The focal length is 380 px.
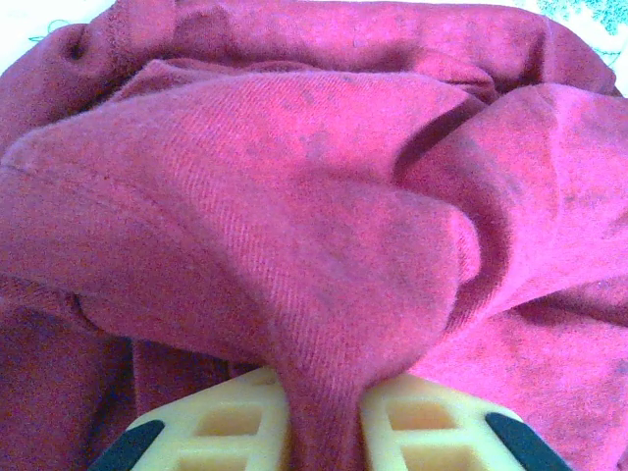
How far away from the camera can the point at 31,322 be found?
0.359 ft

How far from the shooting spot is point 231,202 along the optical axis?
0.08m

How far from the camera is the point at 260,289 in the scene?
7.4cm

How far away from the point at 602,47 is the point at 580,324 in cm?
22.2

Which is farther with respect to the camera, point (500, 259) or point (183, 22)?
point (183, 22)

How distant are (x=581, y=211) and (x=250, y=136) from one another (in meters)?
0.14

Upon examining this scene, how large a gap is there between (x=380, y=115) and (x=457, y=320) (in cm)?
6.9

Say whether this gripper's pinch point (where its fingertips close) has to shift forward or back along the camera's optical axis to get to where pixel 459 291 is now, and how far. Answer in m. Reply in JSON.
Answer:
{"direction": "forward", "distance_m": 0.019}

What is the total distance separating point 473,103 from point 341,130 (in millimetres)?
71

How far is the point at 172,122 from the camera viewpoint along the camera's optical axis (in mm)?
82

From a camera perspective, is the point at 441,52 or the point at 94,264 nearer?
the point at 94,264

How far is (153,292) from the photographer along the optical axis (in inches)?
3.30

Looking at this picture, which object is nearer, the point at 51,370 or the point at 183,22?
the point at 51,370

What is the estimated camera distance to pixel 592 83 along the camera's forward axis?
22.4 cm

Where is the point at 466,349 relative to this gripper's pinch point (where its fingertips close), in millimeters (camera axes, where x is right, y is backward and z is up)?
(59, -62, -12)

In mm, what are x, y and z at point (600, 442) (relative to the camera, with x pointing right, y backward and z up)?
(121, -162, -88)

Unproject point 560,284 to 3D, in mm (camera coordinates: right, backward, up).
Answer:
(104, -162, -21)

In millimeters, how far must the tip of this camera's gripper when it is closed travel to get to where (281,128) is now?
63

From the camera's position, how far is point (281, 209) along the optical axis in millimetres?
90

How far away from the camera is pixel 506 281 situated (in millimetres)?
115

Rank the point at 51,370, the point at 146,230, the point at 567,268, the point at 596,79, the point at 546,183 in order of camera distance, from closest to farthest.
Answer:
the point at 146,230 → the point at 51,370 → the point at 546,183 → the point at 567,268 → the point at 596,79

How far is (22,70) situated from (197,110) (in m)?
0.08

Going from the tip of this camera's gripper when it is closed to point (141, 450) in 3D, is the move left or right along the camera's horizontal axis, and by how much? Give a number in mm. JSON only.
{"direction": "left", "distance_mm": 28}

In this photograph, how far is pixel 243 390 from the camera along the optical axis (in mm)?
75

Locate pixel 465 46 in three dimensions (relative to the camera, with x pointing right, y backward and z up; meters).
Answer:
(0.078, -0.198, 0.099)

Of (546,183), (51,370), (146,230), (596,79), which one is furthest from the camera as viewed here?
(596,79)

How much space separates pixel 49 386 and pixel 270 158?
0.291ft
